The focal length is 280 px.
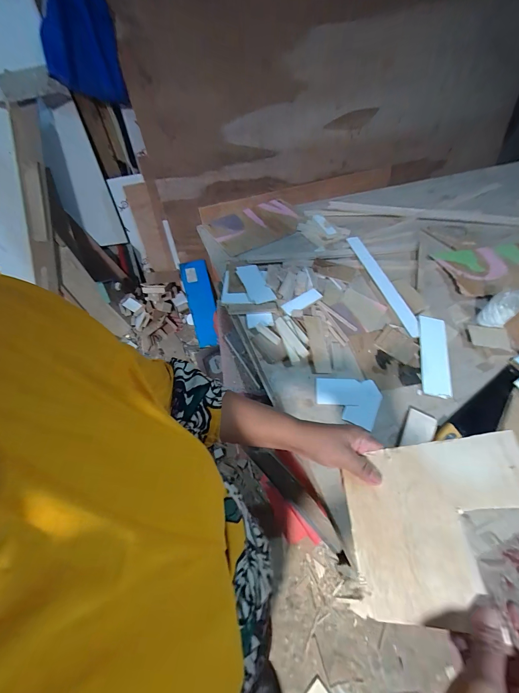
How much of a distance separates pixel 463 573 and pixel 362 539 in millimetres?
100

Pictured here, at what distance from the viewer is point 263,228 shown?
1.063 meters

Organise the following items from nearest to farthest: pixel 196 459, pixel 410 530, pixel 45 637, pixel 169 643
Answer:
pixel 45 637
pixel 169 643
pixel 196 459
pixel 410 530

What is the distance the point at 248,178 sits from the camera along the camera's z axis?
1358 mm

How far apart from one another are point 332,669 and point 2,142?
2057 millimetres

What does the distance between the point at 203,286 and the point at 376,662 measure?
156.1cm

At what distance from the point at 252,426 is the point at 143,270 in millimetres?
1335

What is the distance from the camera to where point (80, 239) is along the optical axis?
1395 millimetres

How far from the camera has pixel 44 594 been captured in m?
0.136

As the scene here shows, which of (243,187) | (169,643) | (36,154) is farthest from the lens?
(243,187)

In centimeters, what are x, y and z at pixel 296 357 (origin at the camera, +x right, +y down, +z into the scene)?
(8.9, 2.6, 68.2)

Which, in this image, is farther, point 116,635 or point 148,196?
point 148,196

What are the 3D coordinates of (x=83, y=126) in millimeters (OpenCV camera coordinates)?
(-670, -837, 1085)

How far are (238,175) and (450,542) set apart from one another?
4.764 ft

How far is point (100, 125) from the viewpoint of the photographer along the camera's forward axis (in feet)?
3.590

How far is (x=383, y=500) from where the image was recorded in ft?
1.117

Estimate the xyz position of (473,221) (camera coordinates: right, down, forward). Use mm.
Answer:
(760, -444, 1012)

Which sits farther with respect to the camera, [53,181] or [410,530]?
[53,181]

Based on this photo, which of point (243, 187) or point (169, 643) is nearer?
point (169, 643)

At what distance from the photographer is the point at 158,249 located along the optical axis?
1.460 metres

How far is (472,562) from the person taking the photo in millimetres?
278

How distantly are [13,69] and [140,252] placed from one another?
2.325 feet

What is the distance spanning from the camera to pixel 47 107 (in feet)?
3.286
